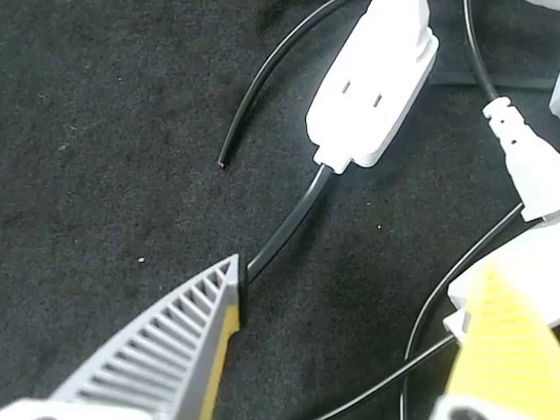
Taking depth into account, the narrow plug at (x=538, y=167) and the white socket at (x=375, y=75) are 2 in apart.
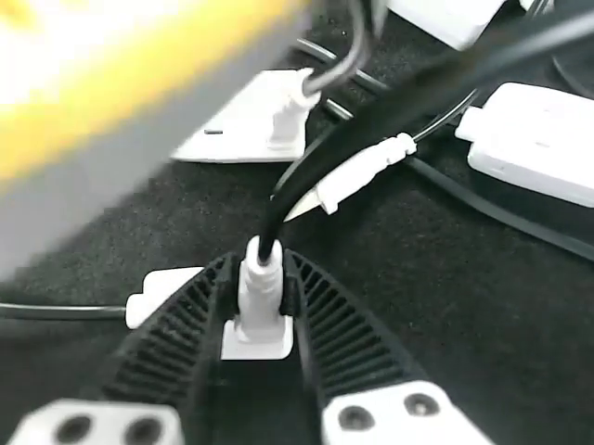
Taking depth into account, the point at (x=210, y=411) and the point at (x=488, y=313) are 4 in apart.
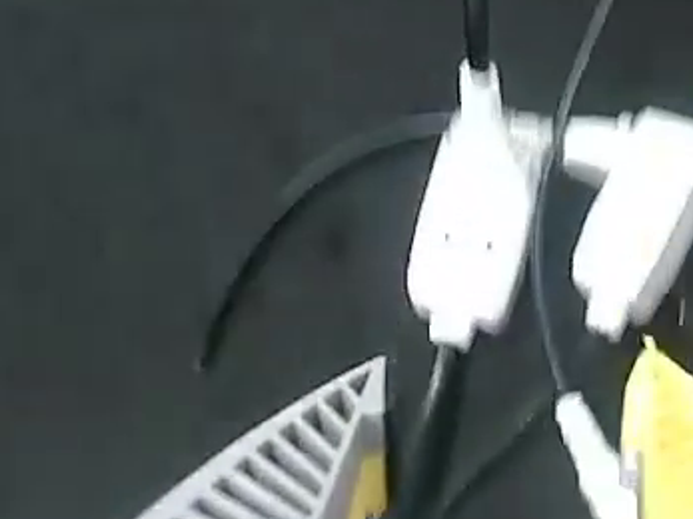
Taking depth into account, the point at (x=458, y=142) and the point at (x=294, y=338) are 3 in apart.
